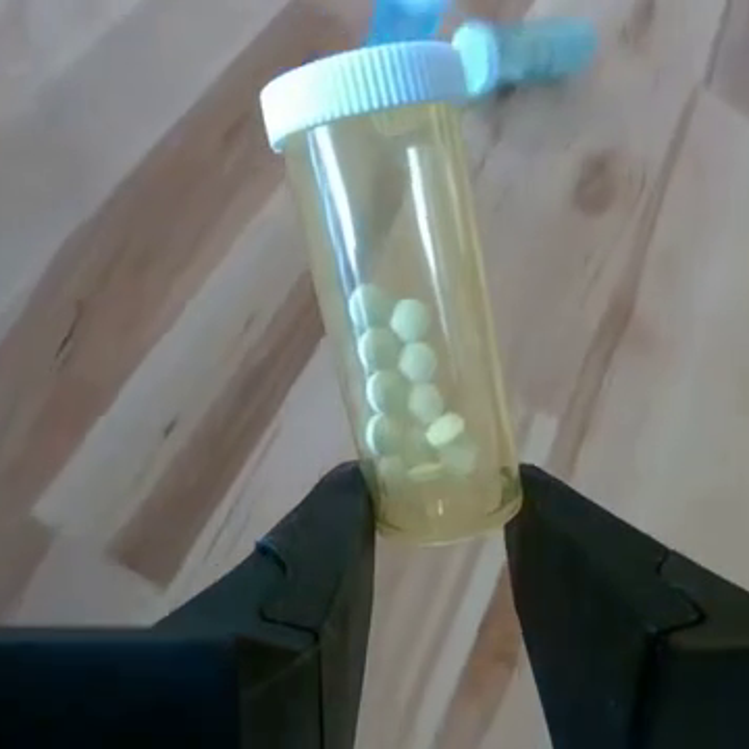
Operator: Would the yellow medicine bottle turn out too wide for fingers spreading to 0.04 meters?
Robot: nope
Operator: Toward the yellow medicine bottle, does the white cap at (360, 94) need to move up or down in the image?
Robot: down
